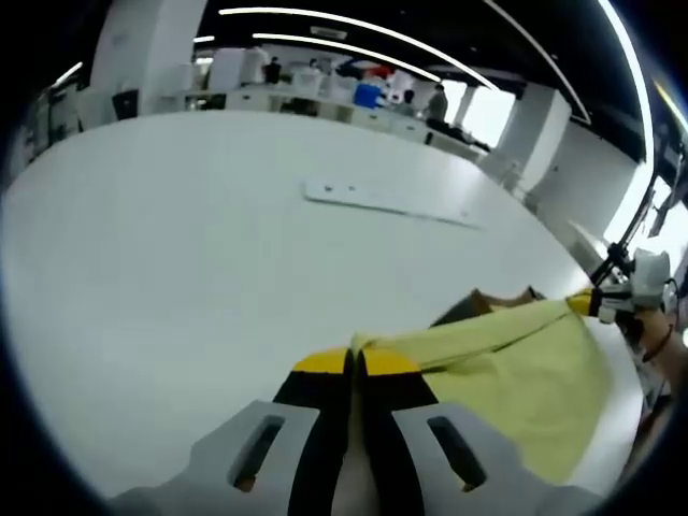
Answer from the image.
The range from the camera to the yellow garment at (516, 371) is 5.0 in.
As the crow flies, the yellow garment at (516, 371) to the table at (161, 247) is 11.9 in.
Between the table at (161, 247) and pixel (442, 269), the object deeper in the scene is pixel (442, 269).
